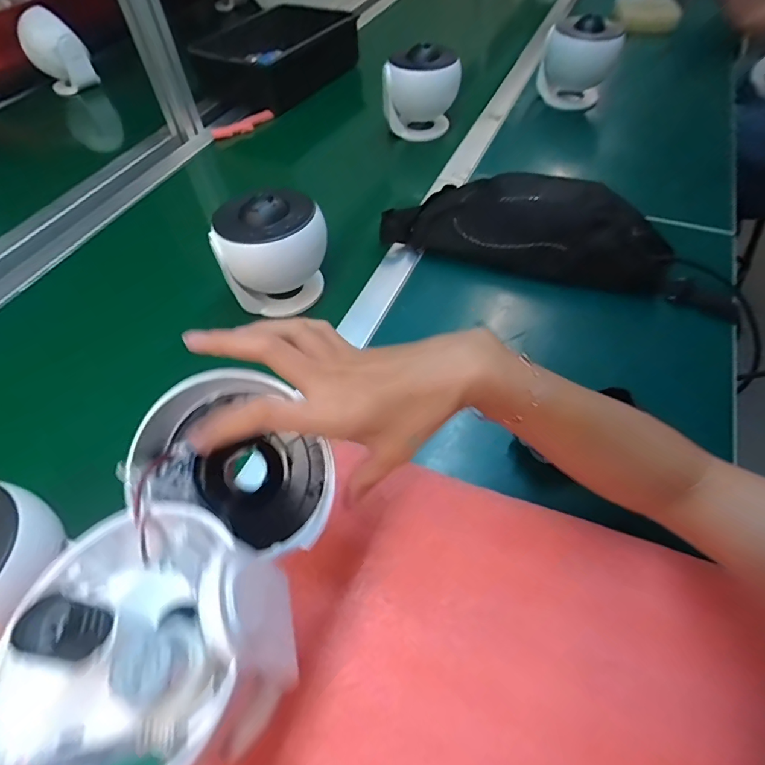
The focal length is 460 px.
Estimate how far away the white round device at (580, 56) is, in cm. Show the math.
Endpoints: (597, 14), (558, 110)
Physical span ≈ 19.3 cm
Span in pixels = √((597 − 558)² + (110 − 14)²) = 104 px
Distance from the camera = focal length × physical span / span in pixels = 460 × 19.3 / 104 = 85.4 cm
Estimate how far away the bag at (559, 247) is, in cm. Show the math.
Endpoints: (385, 210), (732, 285)
Physical span ≈ 42.1 cm
Span in pixels = √((732 − 385)² + (285 − 210)²) = 355 px
Distance from the camera = focal length × physical span / span in pixels = 460 × 42.1 / 355 = 54.6 cm
